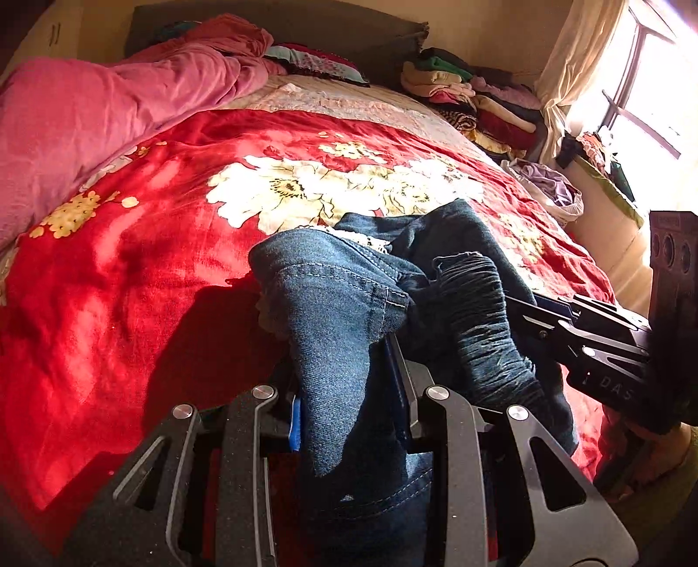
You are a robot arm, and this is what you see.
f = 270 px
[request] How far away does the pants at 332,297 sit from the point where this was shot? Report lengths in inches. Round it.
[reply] 4 in
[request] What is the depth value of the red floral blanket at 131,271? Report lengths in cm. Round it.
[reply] 14 cm
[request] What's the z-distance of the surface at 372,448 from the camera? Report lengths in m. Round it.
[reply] 0.09 m
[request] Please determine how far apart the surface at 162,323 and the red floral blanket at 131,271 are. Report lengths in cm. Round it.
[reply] 5 cm
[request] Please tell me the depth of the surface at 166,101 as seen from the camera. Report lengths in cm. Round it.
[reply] 30 cm
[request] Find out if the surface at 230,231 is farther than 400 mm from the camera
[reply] No
